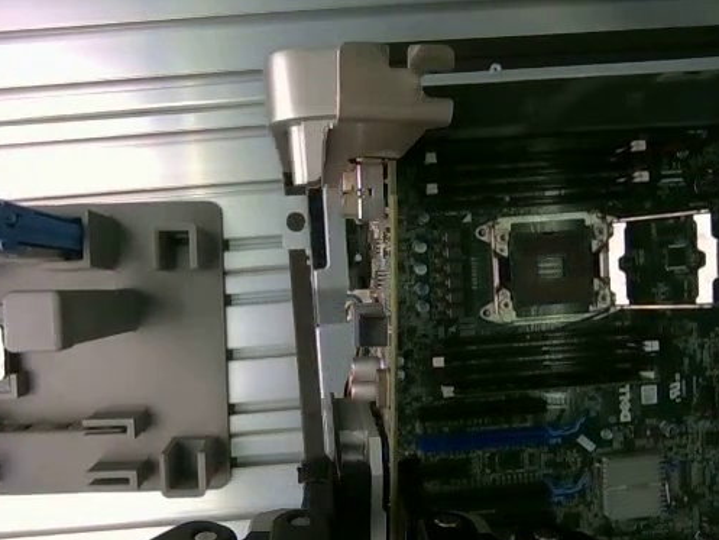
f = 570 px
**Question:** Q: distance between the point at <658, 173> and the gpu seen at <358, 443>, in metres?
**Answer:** Just about 0.36m.

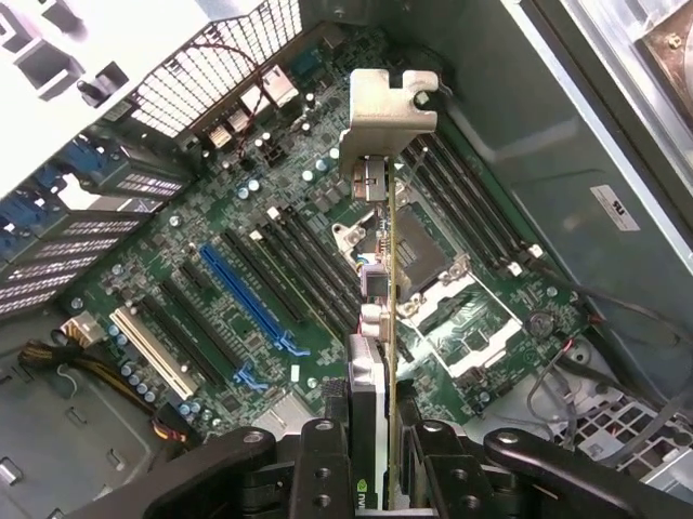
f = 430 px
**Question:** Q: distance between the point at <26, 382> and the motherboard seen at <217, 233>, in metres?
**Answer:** Just about 0.15m.

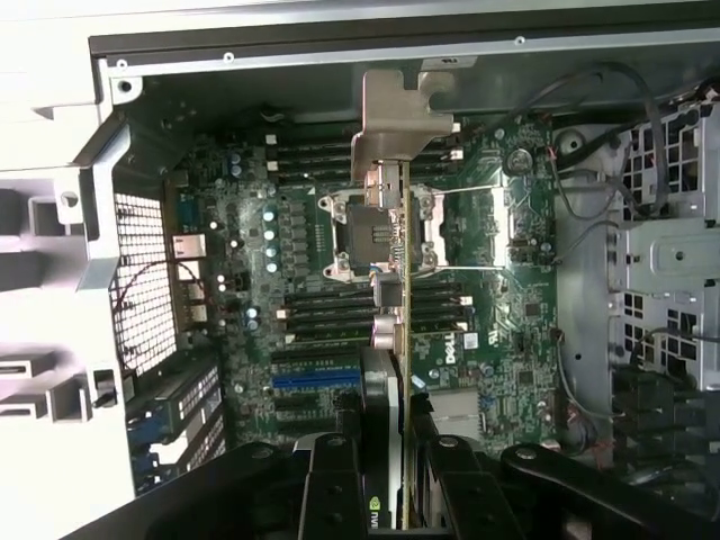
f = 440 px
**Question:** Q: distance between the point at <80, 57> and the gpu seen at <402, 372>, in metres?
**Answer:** Just about 0.20m.

